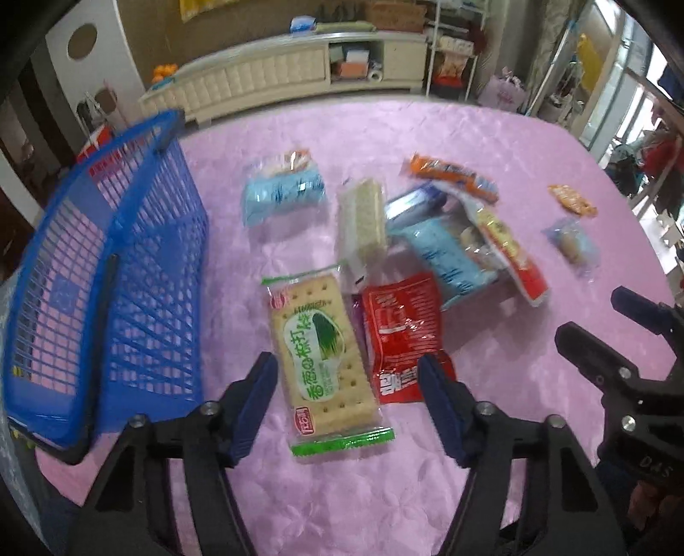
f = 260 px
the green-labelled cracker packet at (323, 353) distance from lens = 15.6 centimeters
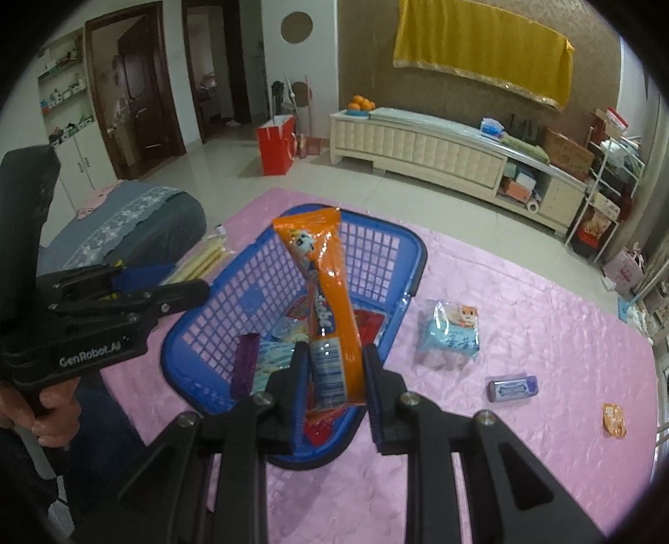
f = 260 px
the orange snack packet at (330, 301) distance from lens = 11.1 centimeters
